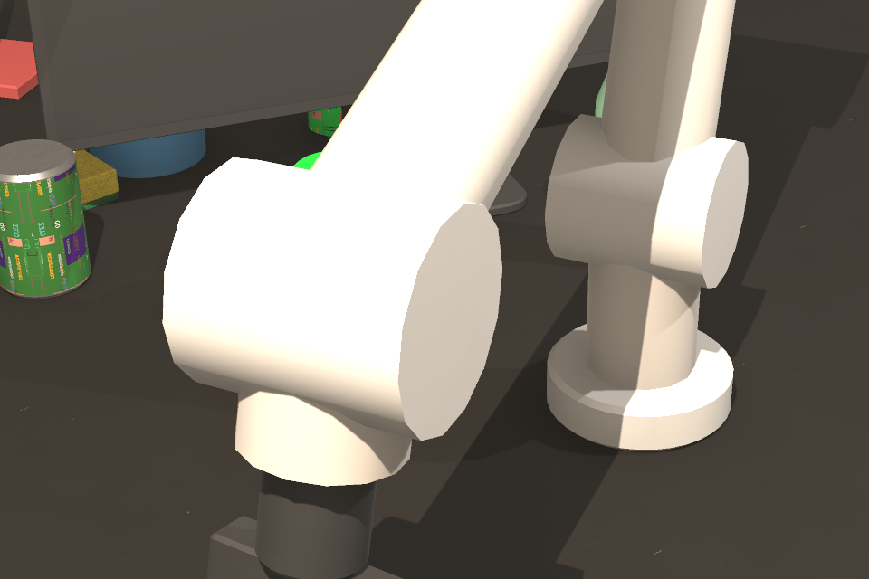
Can you measure pixel 569,305 to the can seen at 41,220 (cm)?
around 41.9cm
Let me know whether the can seen at 41,220 is farther from the camera than 330cm.
no
Is pixel 176,297 set back farther from the camera than pixel 249,515?
no
What's the range from the camera to pixel 569,305 (cm)?
around 134.2cm
How far into the scene is pixel 456,477, counting from the camera (cm)?
around 114.6cm
Please tell me the depth of pixel 188,444 as seen from the camera. (in cm)
around 118.5cm
Pixel 682,27: more than 200cm from the lens or not?
no
